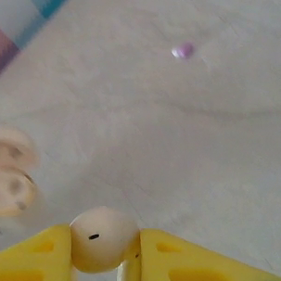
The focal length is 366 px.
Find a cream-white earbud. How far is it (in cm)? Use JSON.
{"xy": [104, 237], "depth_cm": 8.5}
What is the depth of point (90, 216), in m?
0.089
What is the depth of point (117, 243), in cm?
8.5
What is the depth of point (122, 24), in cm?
58.2
